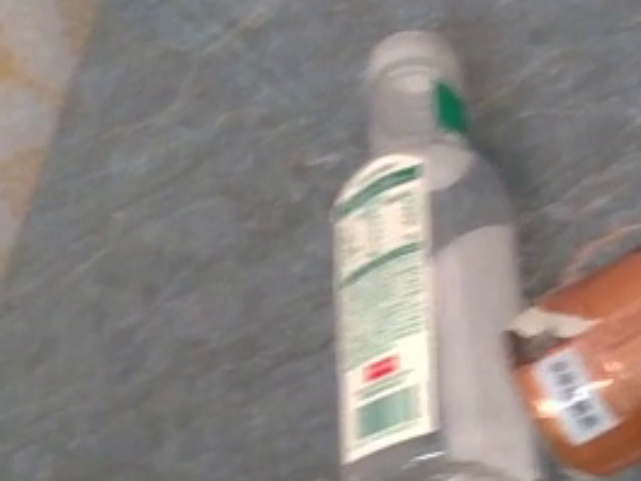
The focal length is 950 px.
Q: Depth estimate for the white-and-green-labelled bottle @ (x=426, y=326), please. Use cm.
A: Around 30.8 cm.
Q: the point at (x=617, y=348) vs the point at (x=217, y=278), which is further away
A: The point at (x=217, y=278).
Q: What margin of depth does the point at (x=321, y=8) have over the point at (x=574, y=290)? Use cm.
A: Around 25.5 cm.
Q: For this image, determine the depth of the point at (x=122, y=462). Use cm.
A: Around 50.2 cm.
